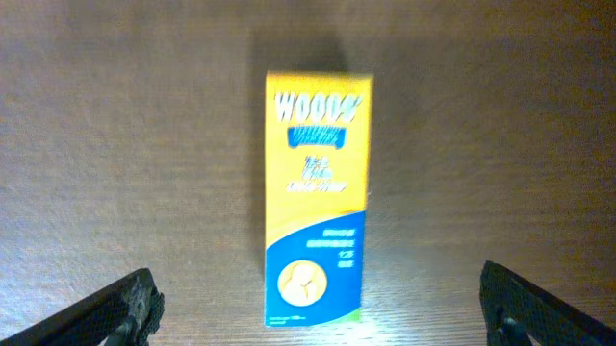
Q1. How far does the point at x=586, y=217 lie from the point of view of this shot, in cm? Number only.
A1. 23.2

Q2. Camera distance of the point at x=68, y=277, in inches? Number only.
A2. 8.4

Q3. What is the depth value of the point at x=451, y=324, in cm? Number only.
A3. 23.3

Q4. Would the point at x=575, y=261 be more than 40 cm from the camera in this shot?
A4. no

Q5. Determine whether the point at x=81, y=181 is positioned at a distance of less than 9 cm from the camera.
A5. no

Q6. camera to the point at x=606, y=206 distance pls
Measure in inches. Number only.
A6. 9.1

